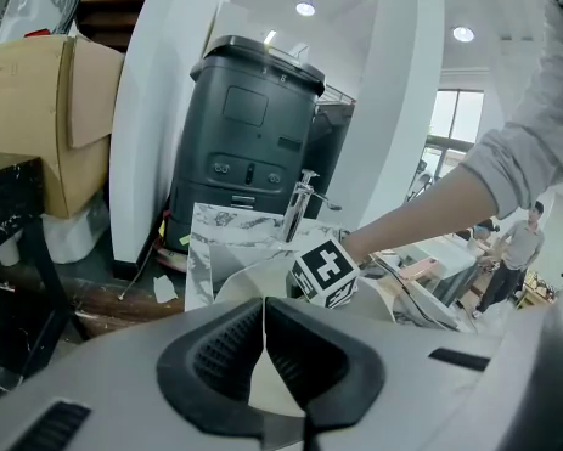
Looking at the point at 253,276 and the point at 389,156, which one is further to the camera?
the point at 389,156

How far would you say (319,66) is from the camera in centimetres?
423.1

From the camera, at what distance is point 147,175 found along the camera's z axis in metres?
0.638

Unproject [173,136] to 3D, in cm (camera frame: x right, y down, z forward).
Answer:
(-66.7, -54.6, 94.0)

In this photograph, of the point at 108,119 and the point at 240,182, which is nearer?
the point at 108,119

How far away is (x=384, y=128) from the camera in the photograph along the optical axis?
57.4cm

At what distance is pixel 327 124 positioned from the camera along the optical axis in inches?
38.82

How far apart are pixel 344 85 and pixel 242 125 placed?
19.735 ft

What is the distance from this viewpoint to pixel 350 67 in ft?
14.180

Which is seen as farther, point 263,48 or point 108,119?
point 263,48

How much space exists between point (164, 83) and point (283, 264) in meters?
0.829

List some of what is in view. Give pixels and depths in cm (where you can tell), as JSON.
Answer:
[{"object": "cardboard box", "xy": [21, 119]}, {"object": "dark bin", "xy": [247, 142], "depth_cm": 66.9}, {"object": "pan", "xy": [243, 280], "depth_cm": 37.2}]

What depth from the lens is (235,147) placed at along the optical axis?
0.659 metres

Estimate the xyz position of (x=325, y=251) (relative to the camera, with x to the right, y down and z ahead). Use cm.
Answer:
(6.1, 3.6, 25.2)

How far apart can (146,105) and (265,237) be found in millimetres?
585

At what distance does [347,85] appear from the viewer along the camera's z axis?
465.9 cm

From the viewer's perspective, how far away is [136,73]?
1.138 feet

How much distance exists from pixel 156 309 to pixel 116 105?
0.764 m
